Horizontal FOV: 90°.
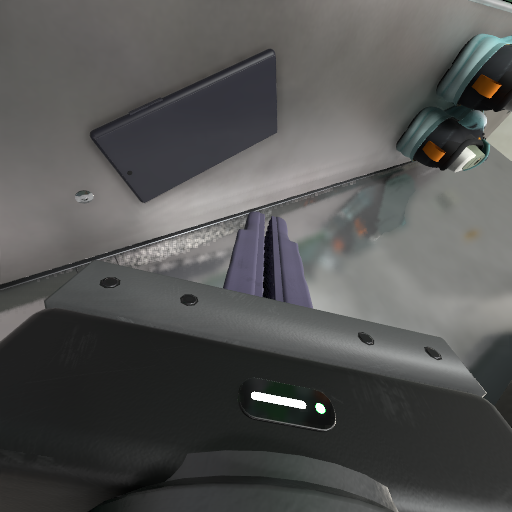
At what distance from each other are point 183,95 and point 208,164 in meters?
0.065

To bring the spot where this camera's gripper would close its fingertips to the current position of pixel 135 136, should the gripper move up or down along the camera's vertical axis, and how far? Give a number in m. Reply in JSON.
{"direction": "up", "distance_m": 0.068}

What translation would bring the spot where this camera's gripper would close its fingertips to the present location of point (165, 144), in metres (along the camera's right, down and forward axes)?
(-0.077, -0.069, 0.018)

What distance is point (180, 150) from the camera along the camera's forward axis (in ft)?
0.703

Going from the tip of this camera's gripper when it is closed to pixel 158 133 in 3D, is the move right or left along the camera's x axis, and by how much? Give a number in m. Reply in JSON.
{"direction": "left", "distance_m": 0.079}

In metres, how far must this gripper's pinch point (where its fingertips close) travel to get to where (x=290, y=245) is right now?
0.047

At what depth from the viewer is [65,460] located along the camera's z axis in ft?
0.117

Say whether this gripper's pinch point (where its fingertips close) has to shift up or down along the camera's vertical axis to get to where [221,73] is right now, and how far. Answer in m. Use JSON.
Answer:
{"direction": "up", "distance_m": 0.116}

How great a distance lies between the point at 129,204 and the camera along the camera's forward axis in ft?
0.780

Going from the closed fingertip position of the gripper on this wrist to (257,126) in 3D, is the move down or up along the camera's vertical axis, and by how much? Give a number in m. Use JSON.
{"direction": "up", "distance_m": 0.102}

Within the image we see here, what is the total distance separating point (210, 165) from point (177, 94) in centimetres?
6.8

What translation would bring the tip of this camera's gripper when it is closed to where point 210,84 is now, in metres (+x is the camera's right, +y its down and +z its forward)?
(-0.039, -0.107, 0.004)

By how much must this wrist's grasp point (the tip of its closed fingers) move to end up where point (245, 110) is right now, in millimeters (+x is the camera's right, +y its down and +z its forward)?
(-15, -106, 35)

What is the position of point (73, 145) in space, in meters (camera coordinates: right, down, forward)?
(-0.126, -0.076, 0.177)

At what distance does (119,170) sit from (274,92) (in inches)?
5.70

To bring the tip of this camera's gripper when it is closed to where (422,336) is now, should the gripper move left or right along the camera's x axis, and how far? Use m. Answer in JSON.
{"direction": "right", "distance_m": 0.046}

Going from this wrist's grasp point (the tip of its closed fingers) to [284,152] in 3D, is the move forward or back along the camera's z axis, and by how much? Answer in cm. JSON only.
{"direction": "forward", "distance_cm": 11.7}

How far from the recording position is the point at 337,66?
0.250 meters

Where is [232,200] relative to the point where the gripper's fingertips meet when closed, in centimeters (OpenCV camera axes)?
(-3.4, -4.9, 13.0)

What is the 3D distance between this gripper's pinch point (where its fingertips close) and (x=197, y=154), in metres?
0.100
